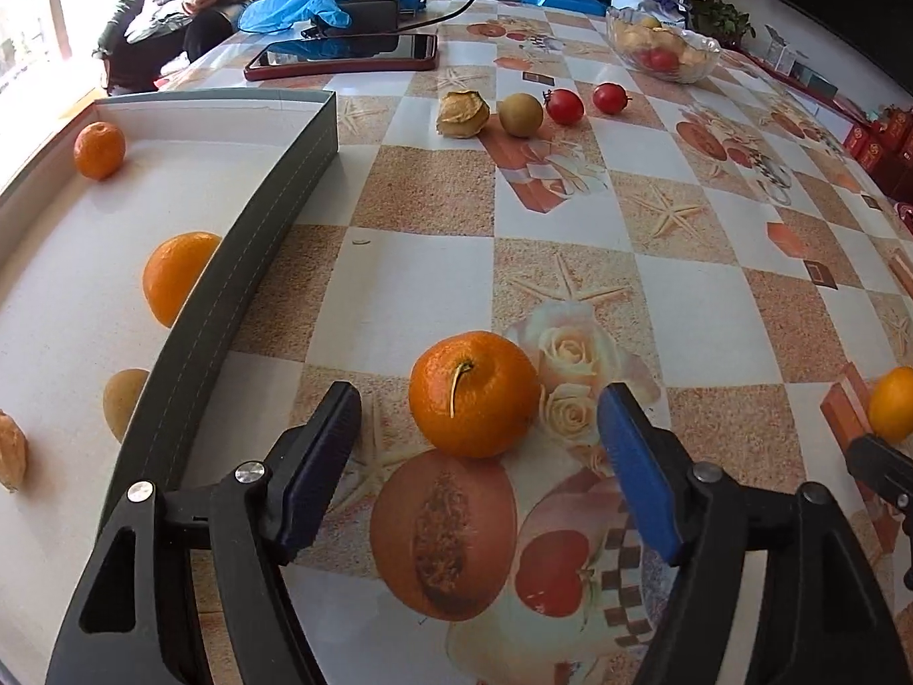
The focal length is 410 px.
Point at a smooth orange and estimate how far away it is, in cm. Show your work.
Location: (475, 388)
Endpoints: (422, 431), (526, 357)
Size in pixels = √((526 − 422)² + (431 − 357)²) = 128 px
Physical size ≈ 3.4 cm
Distance = focal length × physical size / size in pixels = 410 × 3.4 / 128 = 10.9 cm
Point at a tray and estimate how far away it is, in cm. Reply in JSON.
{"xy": [267, 140], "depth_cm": 19.8}
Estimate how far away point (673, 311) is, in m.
0.155
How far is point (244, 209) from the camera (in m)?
0.120
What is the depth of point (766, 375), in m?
0.138
